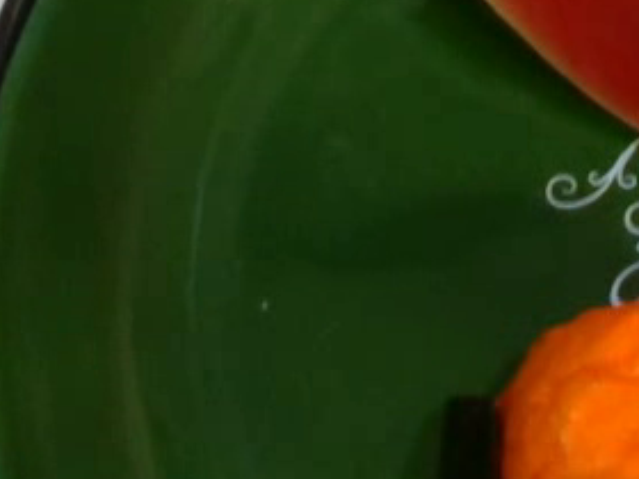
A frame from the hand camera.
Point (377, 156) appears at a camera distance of 8.9 inches.
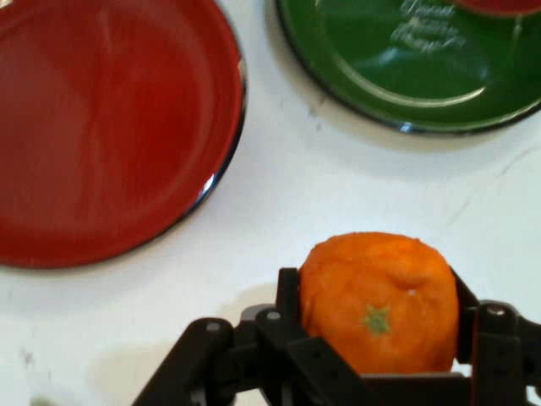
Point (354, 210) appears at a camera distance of 14.0 inches.
